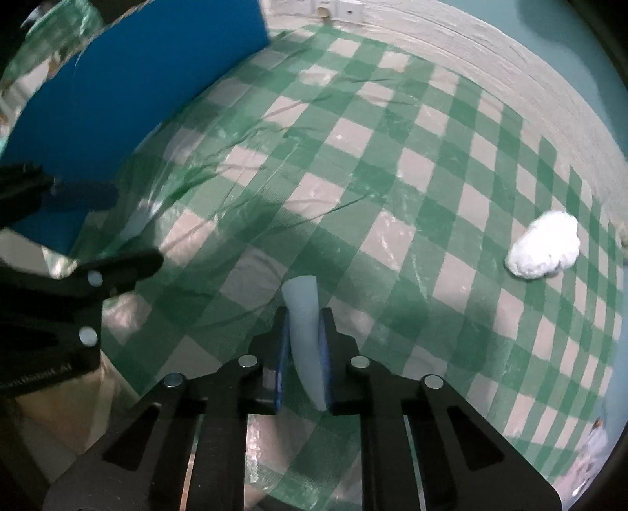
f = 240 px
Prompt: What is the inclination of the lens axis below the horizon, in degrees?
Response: 75°

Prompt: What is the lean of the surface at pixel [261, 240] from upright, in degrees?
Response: 90°

